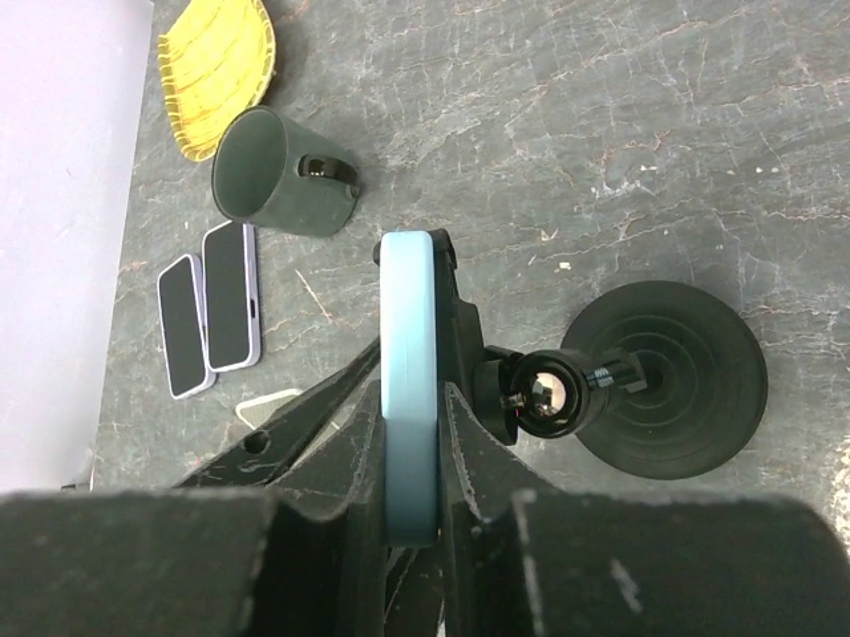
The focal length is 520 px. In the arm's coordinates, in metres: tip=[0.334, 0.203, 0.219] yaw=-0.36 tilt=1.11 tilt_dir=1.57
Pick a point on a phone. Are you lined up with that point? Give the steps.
Phone: at (408, 370)
Going straight down, the gripper lands at: (612, 389)
Gap right in the image: about 0.021 m (measured in the arm's xy plane; from this camera angle, the point appears left of the landing spot)
Gap up in the image: about 0.005 m
Image right, in the arm's axes = (cos(yaw), sin(yaw)) = (cos(-0.36), sin(-0.36)) = (0.936, -0.352)
Image up, in the arm's axes = (-sin(yaw), cos(yaw)) = (0.352, 0.936)
Move = gap right * image right + gap up * image up = 0.021 * (0.936, -0.352) + 0.005 * (0.352, 0.936) = (0.021, -0.003) m
Target = tip + move = (0.334, 0.203) + (0.021, -0.003) = (0.355, 0.200) m
Length of the move = sqrt(0.021^2 + (-0.003)^2) = 0.021 m
Lined up (within 0.02 m)? 0.021 >= 0.02, so no
